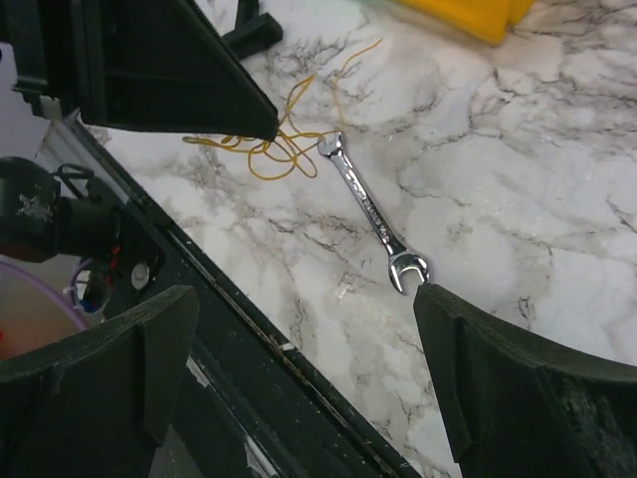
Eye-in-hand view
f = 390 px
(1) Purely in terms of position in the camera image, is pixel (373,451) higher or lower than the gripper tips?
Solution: In the camera image, pixel (373,451) appears lower than the gripper tips.
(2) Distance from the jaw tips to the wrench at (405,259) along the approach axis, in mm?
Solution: I'd say 82 mm.
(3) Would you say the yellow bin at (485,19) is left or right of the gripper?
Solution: right
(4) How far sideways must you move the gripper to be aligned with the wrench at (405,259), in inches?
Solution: 2.5 in right.
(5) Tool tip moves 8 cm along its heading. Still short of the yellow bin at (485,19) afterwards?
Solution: yes
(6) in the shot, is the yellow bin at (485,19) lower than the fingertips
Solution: No.
